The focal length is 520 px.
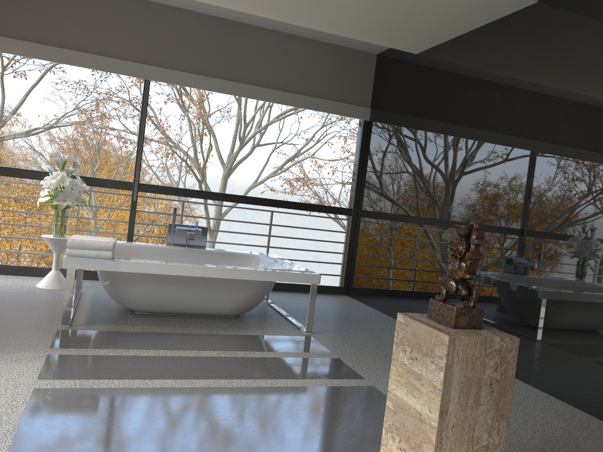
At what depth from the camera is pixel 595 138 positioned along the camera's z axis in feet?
10.9

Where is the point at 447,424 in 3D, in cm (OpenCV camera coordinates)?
(47, 66, 170)

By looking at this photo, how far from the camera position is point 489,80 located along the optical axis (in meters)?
4.36

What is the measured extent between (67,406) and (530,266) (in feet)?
10.1

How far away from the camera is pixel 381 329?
189 inches

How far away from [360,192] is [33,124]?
14.6 ft

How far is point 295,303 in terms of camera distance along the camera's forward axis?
5.57 m

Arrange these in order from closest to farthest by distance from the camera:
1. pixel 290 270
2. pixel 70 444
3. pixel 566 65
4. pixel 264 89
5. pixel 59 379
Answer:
pixel 70 444, pixel 59 379, pixel 566 65, pixel 290 270, pixel 264 89

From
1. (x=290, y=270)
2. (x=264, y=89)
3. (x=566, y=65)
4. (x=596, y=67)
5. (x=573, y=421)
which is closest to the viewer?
(x=573, y=421)

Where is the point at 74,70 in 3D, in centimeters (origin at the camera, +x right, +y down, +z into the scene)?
(-315, -209, 724)

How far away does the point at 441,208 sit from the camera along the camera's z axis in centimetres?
481

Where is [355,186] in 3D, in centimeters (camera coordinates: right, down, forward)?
(67, -43, 644)

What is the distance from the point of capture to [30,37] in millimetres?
5152

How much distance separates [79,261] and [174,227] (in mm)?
1592

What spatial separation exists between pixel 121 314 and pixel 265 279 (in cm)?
122

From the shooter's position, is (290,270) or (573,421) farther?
(290,270)

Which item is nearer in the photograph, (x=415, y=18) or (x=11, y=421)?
(x=11, y=421)

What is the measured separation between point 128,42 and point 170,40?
430 mm

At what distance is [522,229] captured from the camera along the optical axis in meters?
3.85

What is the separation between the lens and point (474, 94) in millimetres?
4532

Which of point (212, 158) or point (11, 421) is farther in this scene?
point (212, 158)

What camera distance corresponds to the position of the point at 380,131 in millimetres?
6120

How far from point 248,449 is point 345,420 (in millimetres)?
624
